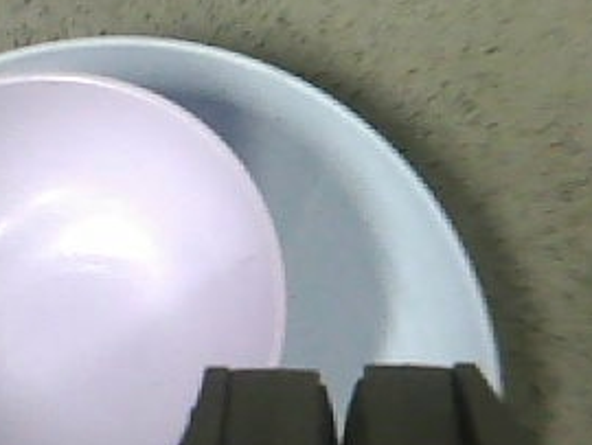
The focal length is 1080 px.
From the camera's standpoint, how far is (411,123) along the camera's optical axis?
13.96 inches

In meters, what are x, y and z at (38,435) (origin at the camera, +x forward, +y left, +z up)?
(0.317, 0.073, -0.060)

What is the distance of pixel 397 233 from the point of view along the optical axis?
12.58 inches

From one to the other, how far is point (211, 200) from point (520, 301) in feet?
0.330

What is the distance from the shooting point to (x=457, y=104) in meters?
0.356

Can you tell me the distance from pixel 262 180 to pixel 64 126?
6.2 cm

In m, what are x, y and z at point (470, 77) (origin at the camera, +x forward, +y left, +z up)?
(0.359, -0.059, 0.049)

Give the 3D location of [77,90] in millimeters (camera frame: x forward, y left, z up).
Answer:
(303, 61, 37)

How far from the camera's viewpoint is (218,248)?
0.315 meters

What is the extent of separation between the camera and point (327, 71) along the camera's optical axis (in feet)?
1.191

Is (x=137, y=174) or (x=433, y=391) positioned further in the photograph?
(x=137, y=174)

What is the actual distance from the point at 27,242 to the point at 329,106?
0.100 metres

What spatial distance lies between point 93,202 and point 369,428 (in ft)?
0.773

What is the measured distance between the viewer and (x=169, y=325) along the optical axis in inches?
12.62

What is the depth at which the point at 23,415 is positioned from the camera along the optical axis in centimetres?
32.0

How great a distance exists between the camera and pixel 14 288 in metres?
0.331

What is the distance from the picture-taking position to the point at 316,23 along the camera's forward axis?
1.213 ft

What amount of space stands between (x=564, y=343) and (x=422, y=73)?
101 millimetres

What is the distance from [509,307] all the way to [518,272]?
1.2cm
